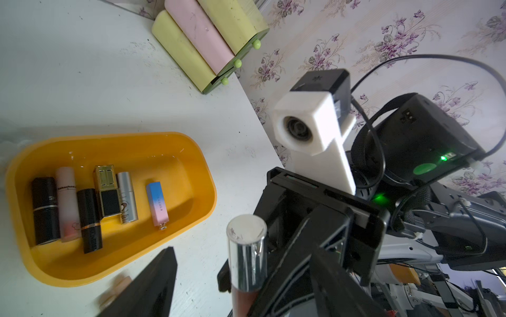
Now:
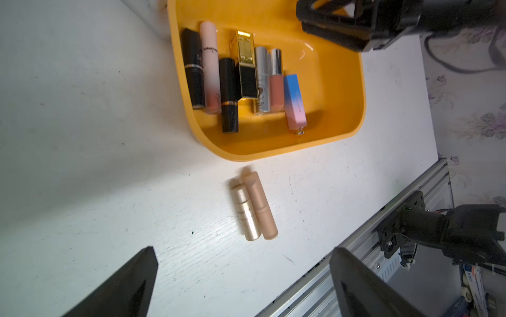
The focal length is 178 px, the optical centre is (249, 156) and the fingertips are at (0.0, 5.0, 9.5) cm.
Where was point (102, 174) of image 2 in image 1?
out of view
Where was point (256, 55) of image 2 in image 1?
[118, 178]
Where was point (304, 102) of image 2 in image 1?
[168, 200]
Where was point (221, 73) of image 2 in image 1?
[80, 203]
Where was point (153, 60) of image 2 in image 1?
out of view
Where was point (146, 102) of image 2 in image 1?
out of view
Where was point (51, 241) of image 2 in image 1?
out of view
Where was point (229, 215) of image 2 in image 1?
out of view
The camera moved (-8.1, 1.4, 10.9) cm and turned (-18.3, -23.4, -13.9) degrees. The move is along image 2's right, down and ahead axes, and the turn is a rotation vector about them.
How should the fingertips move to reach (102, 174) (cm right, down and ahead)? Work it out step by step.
In image 1: out of view, so can't triangulate
Depth by eye ≈ 16.5 cm
Right of the camera = (x - centre x) × depth / focal length = (102 - 249) × 16.5 / 178 = -13.6 cm
Down from the camera = (y - centre y) × depth / focal length = (174 - 156) × 16.5 / 178 = 1.7 cm
Offset = (right, down, depth) - fingertips = (-13.6, 1.7, 16.5) - (0.0, 5.0, 9.5) = (-13.6, -3.3, 7.0) cm
Would closing now pinch that exact spot? no
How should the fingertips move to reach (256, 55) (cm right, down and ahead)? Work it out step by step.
In image 1: (118, 178)
Lens distortion: small, but non-square pixels can throw off triangulation
Depth by eye ≈ 21.8 cm
Right of the camera ≈ 0.8 cm
Down from the camera ≈ -11.6 cm
Offset = (right, down, depth) - fingertips = (0.8, -11.6, 21.8) - (0.0, 5.0, 9.5) = (0.8, -16.6, 12.3) cm
Would closing now pinch that exact spot? no
